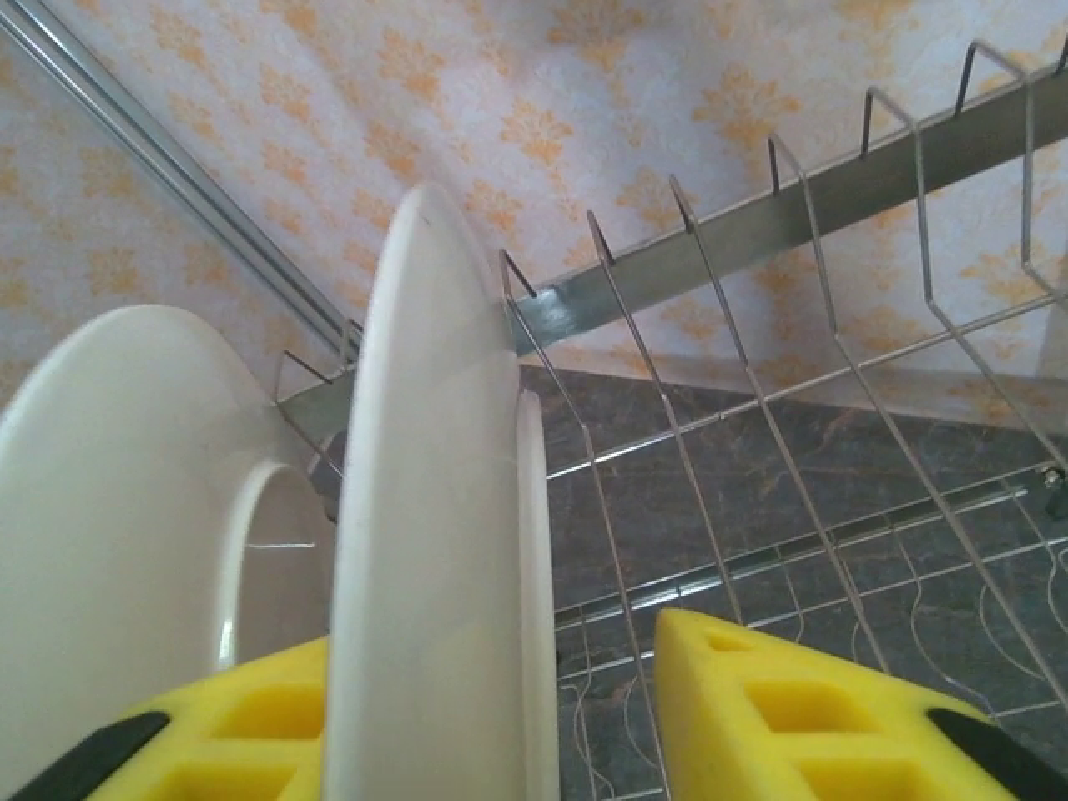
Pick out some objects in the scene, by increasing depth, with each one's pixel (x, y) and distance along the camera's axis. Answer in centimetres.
white plate: [162, 526], 11.0 cm
metal wire dish rack: [960, 588], 40.4 cm

